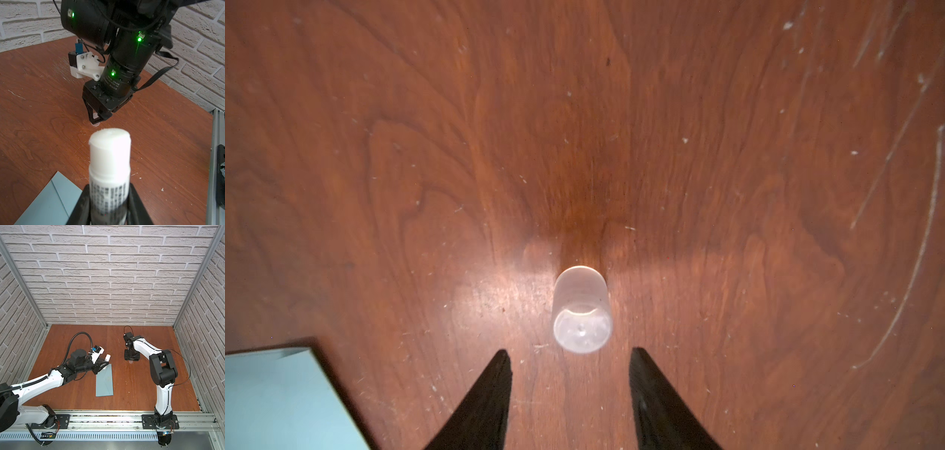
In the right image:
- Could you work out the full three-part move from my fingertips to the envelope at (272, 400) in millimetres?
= 174 to the left / 70 down / 28 forward
